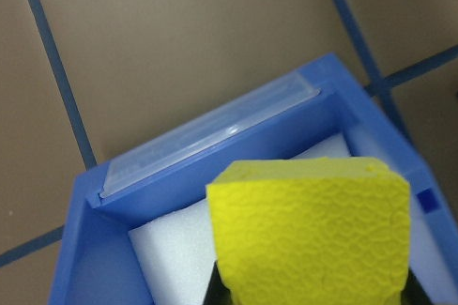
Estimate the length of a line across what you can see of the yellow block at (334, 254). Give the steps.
Actual size ≈ 5.6 cm
Endpoints: (215, 254), (409, 254)
Size in the image = 409 - 215 = 194 px
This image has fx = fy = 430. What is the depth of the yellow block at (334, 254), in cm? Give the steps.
Distance from the camera = focal length * actual size / size in the image = 430 * 5.6 / 194 = 12.4 cm
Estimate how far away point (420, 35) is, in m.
0.347
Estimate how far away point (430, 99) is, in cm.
33.9
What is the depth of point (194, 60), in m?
0.364
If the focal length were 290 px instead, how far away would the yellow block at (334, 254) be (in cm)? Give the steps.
Distance from the camera = focal length * actual size / size in the image = 290 * 5.6 / 194 = 8.4 cm
